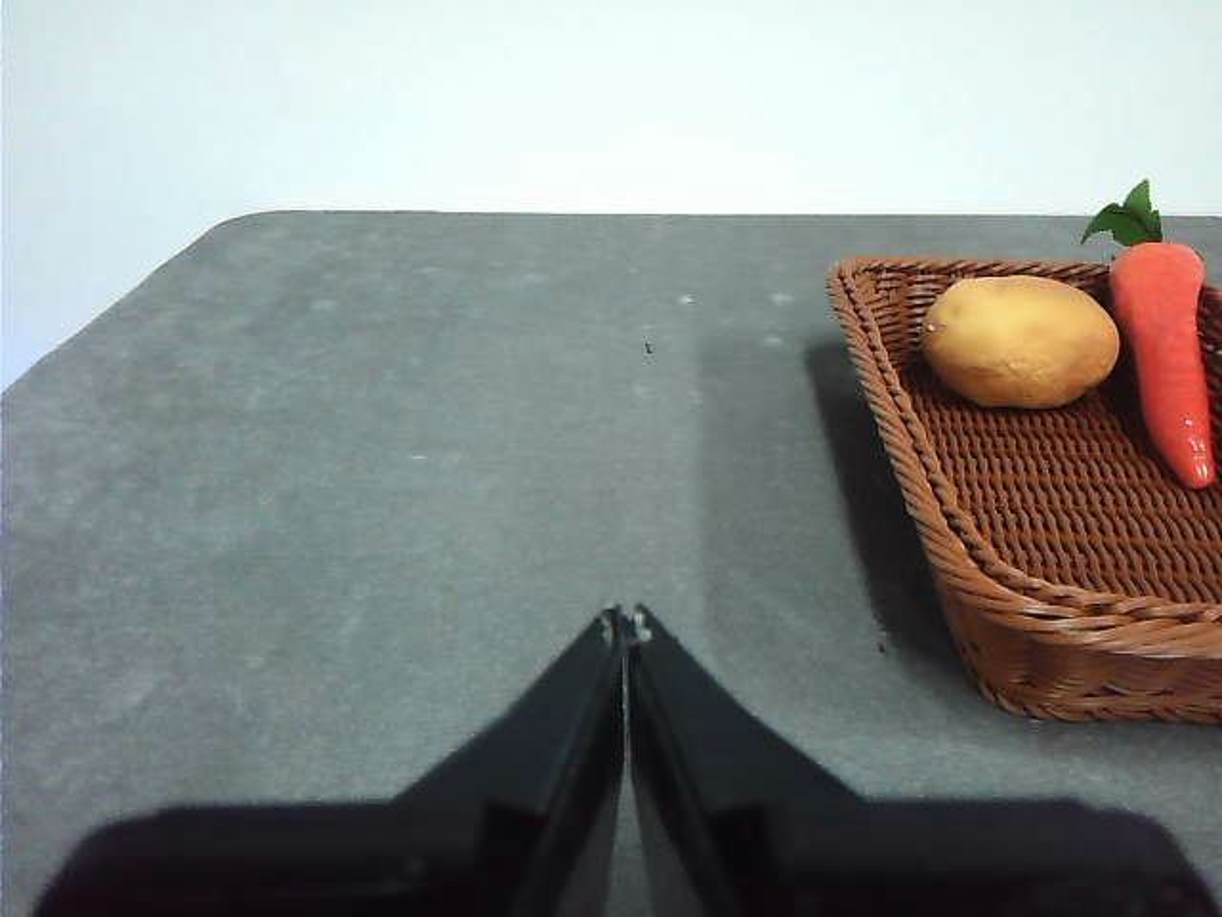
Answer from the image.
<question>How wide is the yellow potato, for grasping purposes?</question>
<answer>Around 6cm across.</answer>
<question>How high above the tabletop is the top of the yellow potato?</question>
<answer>Its top is 7cm up.</answer>
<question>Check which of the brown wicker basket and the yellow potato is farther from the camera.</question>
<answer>The yellow potato, I'd say.</answer>
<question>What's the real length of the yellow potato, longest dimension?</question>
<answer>It's about 9cm long.</answer>
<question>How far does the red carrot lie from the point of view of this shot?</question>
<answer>Roughly 41cm from the viewpoint.</answer>
